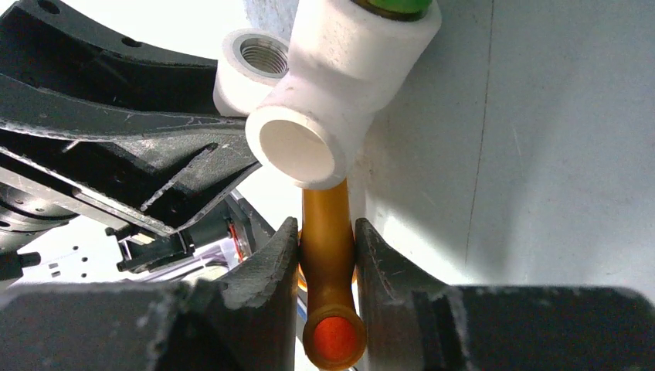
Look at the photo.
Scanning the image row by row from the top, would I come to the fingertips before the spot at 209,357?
Yes.

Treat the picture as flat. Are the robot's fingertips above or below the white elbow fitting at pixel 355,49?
Below.

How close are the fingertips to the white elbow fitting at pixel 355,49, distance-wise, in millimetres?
About 84 millimetres.

